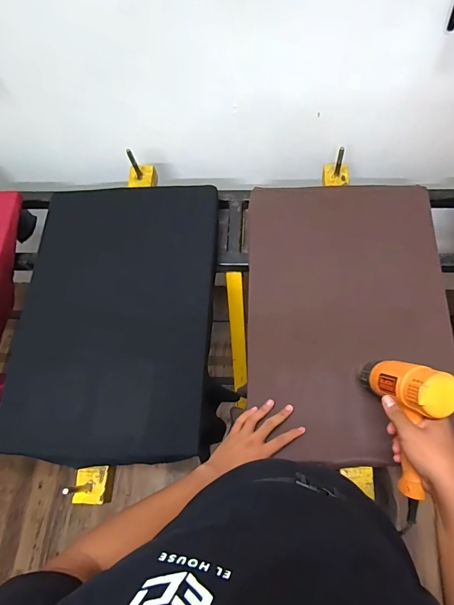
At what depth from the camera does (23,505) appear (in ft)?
4.610

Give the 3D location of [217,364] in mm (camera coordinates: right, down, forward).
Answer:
(-41, 294, 1597)

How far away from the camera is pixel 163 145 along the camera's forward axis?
1091 mm

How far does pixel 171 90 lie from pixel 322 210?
20.93 inches

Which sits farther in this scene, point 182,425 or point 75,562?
point 182,425

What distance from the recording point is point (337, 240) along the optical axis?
729 millimetres

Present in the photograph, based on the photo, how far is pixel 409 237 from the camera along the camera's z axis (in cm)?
69.7

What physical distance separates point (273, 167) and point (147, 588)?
1012mm

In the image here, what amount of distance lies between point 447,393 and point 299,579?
0.958 ft

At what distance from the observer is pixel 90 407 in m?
0.667

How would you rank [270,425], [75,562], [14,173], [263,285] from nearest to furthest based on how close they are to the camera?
1. [75,562]
2. [270,425]
3. [263,285]
4. [14,173]

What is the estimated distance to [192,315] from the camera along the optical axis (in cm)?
72.1

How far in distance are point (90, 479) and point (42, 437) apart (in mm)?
123

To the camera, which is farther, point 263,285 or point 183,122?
point 183,122

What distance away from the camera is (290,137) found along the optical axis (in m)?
0.960

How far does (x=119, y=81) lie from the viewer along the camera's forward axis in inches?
38.53

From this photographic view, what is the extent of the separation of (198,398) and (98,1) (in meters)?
0.866

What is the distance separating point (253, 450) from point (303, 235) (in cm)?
44.1

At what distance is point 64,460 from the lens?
649 mm

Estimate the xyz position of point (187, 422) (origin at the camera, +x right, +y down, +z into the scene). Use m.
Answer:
(-0.073, 0.232, 0.649)

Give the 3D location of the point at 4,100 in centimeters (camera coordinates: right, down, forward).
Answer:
(-55.9, -50.4, 101.4)

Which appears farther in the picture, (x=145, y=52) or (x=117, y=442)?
(x=145, y=52)

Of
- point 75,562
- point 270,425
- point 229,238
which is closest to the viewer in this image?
point 75,562
